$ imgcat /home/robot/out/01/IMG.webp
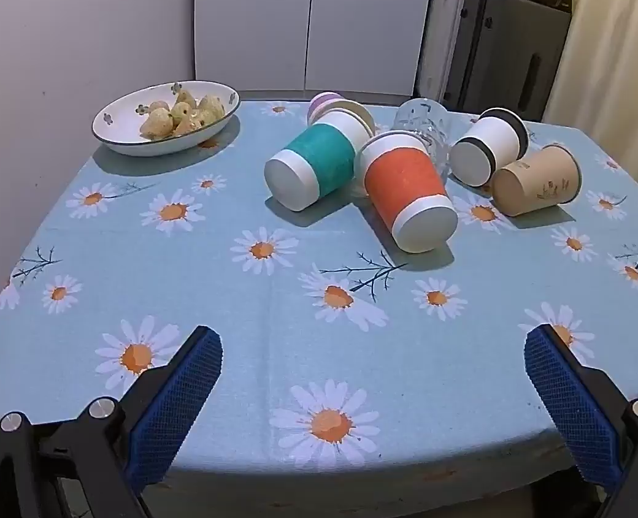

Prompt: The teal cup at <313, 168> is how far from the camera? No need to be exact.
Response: 0.31 m

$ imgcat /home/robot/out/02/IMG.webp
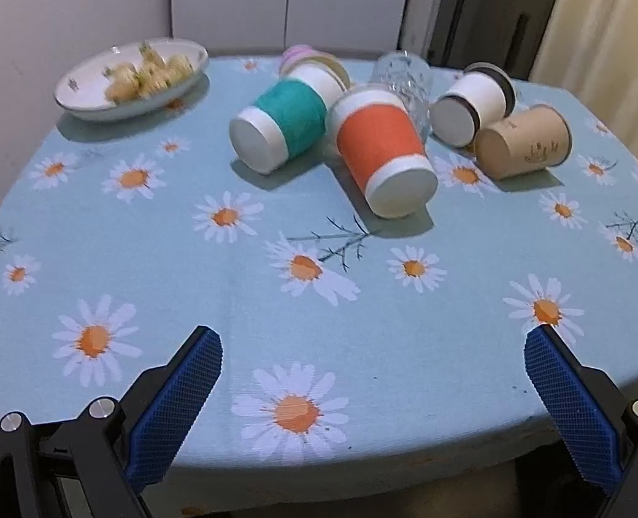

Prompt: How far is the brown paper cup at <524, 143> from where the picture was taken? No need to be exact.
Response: 0.30 m

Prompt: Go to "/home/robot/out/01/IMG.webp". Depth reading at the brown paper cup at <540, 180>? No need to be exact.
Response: 0.32 m

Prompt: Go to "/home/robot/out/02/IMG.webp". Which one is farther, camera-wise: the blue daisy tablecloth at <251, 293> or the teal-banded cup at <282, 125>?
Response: the teal-banded cup

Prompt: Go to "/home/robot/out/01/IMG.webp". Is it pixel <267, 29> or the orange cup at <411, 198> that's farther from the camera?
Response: pixel <267, 29>

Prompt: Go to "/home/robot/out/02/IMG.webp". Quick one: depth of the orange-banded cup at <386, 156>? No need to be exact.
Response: 0.25 m

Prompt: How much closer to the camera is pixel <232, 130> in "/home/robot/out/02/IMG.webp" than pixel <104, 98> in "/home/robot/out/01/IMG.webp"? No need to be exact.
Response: 0.53 m

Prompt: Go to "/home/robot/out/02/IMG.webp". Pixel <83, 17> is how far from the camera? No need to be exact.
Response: 0.69 m

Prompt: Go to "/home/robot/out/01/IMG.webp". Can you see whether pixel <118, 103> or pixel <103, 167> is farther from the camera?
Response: pixel <118, 103>

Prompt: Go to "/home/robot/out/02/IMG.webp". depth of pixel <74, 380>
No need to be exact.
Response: 0.19 m

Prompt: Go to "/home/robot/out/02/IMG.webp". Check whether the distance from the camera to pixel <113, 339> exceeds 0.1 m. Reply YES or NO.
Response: YES

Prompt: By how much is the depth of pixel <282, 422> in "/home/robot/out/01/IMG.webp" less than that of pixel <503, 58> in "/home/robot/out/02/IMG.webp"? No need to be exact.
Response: 0.83 m

